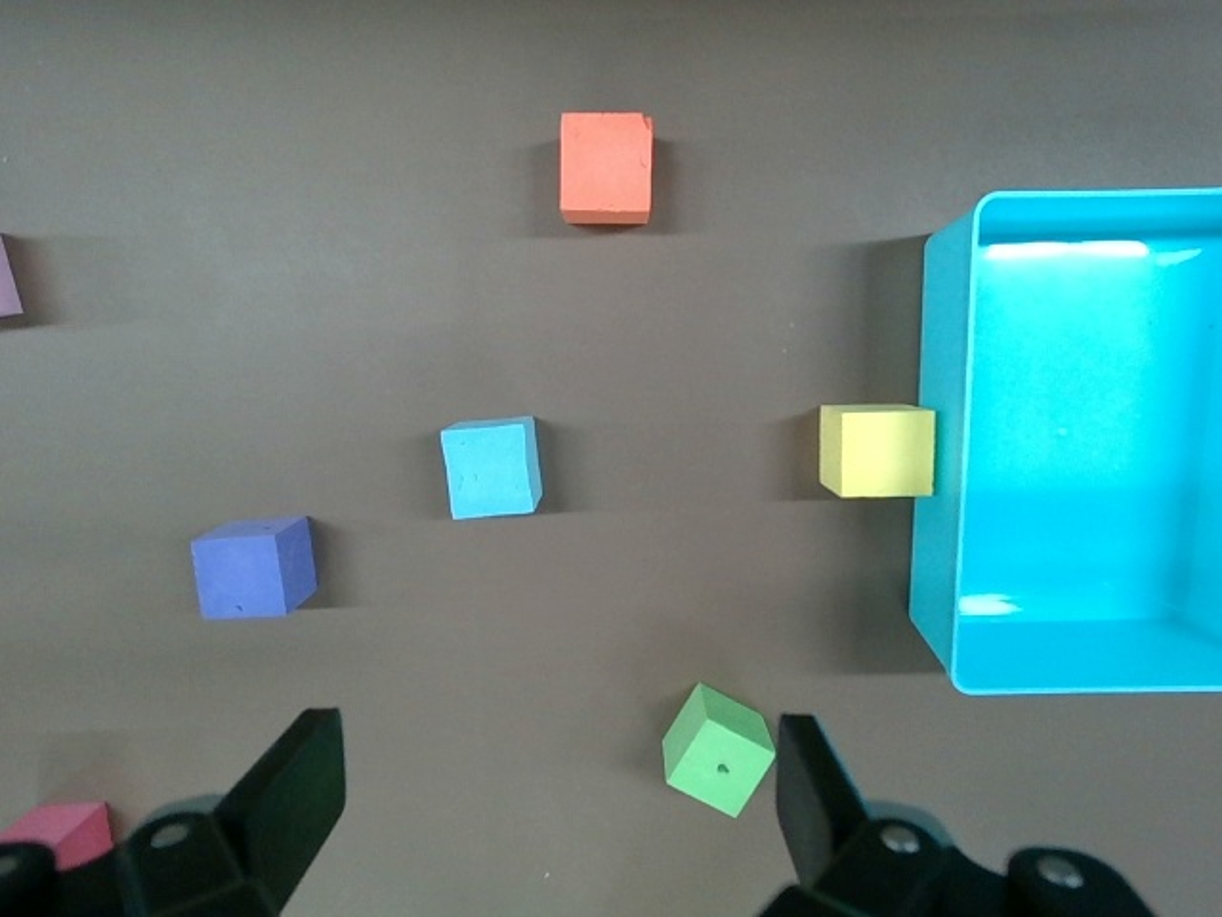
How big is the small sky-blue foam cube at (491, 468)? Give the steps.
Real size: about 6.5 cm
Edges: (487, 421), (496, 514)
Size in the image = sqrt((496 - 487)^2 + (514 - 421)^2) = 93 px
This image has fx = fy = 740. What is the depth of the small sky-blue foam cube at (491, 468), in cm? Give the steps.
Depth = focal length * real size / size in the image = 740 * 6.5 / 93 = 51.7 cm
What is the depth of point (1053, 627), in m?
0.564
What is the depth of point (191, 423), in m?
0.564
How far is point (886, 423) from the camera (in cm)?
49.7
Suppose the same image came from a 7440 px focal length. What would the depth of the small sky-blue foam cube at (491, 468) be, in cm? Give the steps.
Depth = focal length * real size / size in the image = 7440 * 6.5 / 93 = 520.0 cm
